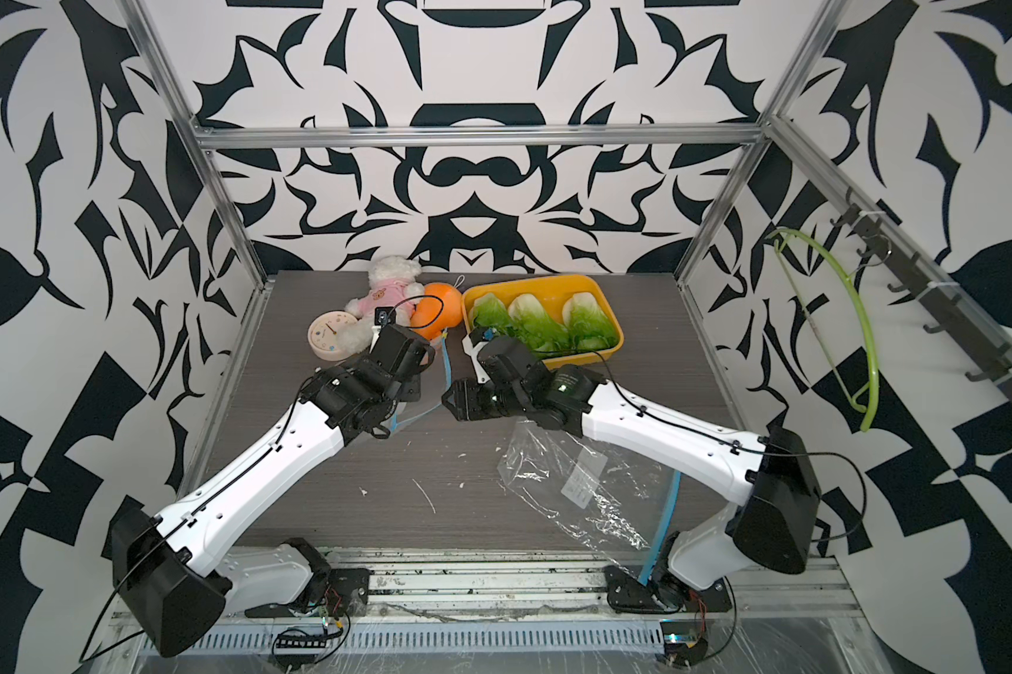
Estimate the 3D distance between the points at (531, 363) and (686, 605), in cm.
44.7
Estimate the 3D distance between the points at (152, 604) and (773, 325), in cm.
111.1
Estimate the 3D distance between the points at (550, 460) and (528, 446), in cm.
5.1
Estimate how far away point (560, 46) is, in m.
0.838
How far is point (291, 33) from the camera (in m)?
0.809
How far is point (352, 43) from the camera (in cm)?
82.2
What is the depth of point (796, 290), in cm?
85.1
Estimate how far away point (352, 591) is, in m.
0.746
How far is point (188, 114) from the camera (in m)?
0.906
